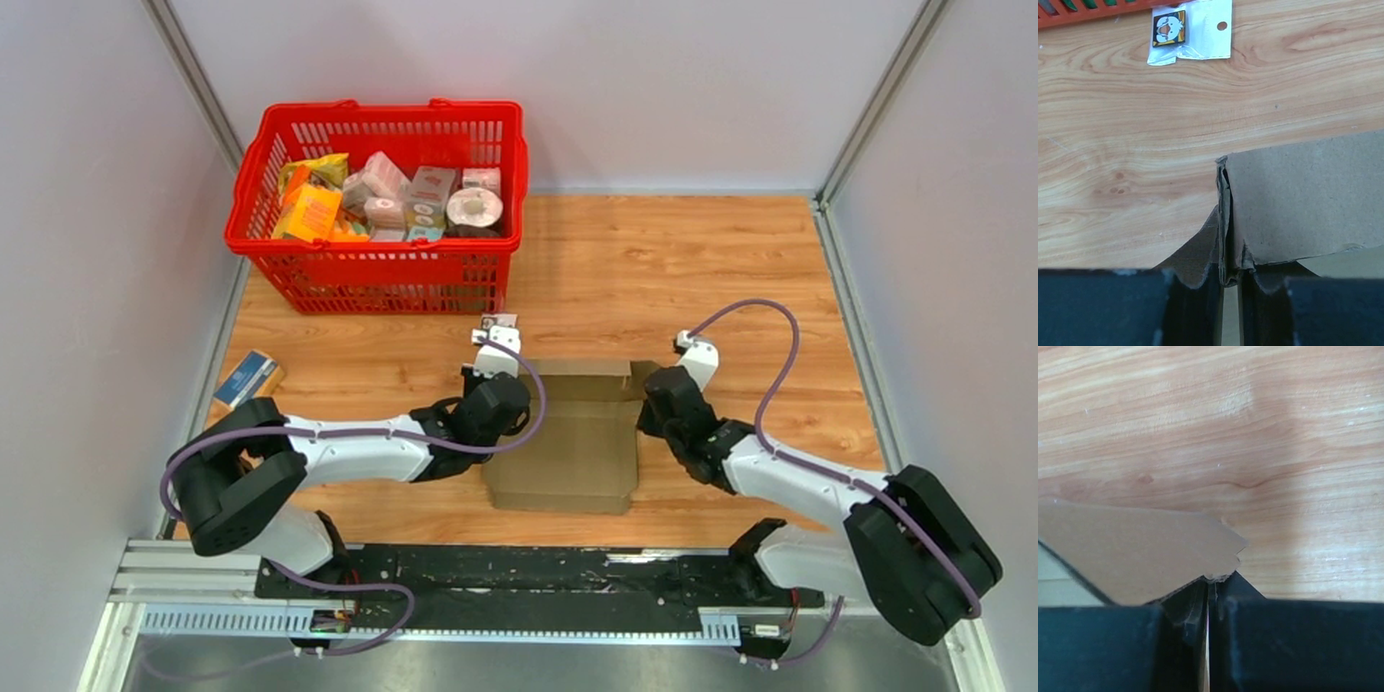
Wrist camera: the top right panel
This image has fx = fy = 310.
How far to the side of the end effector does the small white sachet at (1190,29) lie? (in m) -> Just about 0.033 m to the left.
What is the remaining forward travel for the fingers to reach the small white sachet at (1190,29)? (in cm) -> Approx. 15.5 cm.
